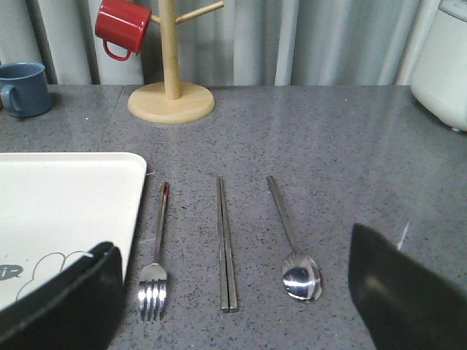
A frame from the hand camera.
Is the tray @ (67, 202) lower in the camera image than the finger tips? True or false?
False.
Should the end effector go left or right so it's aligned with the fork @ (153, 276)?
The answer is left.
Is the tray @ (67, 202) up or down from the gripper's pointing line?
You'd move down.
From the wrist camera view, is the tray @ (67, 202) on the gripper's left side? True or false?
True
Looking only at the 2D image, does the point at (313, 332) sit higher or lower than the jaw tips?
The point at (313, 332) is lower in the 2D image.
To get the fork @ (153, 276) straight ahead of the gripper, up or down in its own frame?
You'd move down.
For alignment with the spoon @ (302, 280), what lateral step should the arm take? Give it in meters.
Roughly 0.062 m right.
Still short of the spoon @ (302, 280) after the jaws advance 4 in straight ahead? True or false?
True
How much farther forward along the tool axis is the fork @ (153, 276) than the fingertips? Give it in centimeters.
17.4 cm or so.
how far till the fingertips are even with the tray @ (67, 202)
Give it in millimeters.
About 273 mm, forward only.
